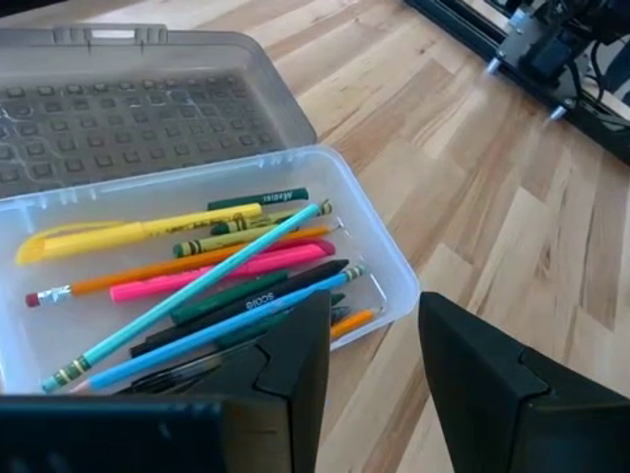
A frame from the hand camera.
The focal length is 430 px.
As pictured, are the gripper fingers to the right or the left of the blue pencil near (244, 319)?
Right.
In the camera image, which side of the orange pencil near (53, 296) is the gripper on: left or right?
Right.
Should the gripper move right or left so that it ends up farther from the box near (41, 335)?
Right.
